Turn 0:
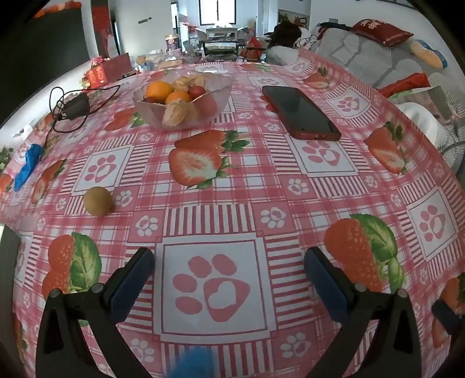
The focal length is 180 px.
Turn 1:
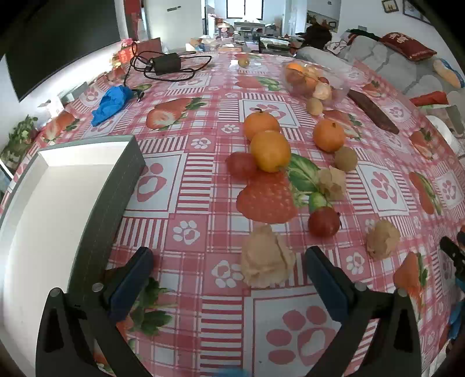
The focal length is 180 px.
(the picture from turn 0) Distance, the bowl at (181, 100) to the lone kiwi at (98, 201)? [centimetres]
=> 13.1 cm.
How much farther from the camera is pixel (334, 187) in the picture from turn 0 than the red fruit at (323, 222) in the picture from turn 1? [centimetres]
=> 4.0 cm.
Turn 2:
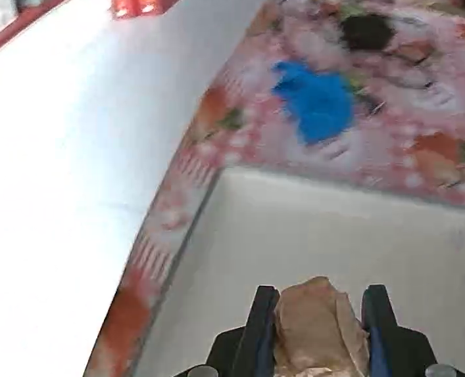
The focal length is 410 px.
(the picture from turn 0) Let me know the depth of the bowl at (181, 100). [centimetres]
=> 16.7 cm.
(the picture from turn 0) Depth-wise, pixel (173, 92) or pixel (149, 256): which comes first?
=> Pixel (149, 256).
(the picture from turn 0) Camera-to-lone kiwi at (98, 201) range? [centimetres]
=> 11.6 cm.
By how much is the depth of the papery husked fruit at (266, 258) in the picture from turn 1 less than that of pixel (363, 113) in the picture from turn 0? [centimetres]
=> 10.2 cm.
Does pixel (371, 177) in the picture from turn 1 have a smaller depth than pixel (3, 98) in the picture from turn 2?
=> Yes.
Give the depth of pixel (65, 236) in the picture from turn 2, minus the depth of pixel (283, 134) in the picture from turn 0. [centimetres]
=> 87.5 cm.
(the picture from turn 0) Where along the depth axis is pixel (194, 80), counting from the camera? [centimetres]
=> 20.4 cm.
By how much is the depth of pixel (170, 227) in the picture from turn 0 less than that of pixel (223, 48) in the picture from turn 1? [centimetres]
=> 53.9 cm.
